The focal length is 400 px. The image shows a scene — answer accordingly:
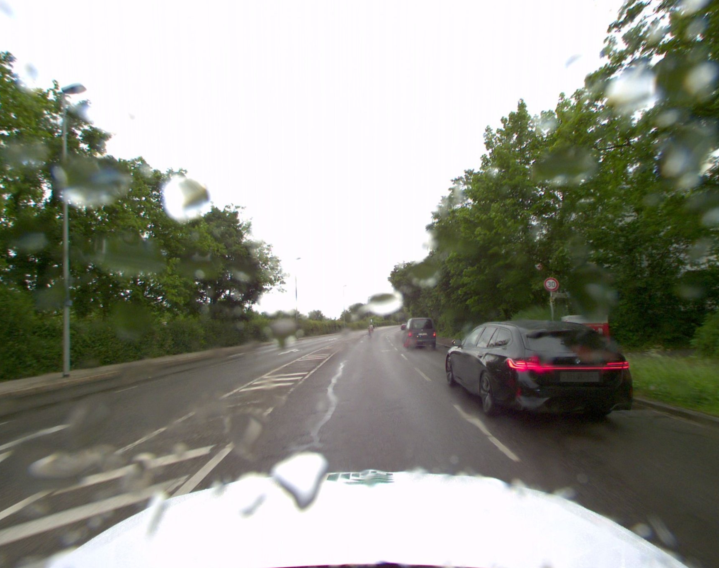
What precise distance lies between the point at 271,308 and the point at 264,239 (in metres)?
26.9

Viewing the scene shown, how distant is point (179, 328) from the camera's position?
952 inches

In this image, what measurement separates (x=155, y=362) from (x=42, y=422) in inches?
472

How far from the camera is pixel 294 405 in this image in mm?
6678

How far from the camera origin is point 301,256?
2046 inches

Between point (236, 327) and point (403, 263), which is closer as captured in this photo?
point (236, 327)

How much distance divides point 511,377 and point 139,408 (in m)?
6.31

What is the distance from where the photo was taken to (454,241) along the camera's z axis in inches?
875

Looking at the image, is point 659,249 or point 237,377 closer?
point 237,377

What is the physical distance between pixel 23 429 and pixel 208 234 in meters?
25.2

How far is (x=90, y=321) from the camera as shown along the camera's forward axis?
17349 mm

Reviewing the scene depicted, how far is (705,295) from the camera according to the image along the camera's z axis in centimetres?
1677

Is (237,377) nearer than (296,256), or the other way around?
(237,377)

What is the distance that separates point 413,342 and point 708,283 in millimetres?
13748

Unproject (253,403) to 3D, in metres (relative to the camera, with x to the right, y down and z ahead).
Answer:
(-1.88, 2.07, 6.91)

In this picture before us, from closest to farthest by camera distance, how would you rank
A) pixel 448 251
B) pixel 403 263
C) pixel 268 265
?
1. pixel 448 251
2. pixel 268 265
3. pixel 403 263

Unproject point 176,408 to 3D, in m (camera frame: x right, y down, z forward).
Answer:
(-3.12, 2.10, 6.65)

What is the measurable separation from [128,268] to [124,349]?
423 centimetres

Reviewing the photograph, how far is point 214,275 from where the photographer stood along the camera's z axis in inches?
1147

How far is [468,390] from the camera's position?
7999 millimetres

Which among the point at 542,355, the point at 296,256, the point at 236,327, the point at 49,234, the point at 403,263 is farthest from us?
the point at 403,263

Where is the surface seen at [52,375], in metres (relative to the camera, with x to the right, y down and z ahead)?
(-10.57, 3.10, 13.46)

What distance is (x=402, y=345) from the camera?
23301 millimetres
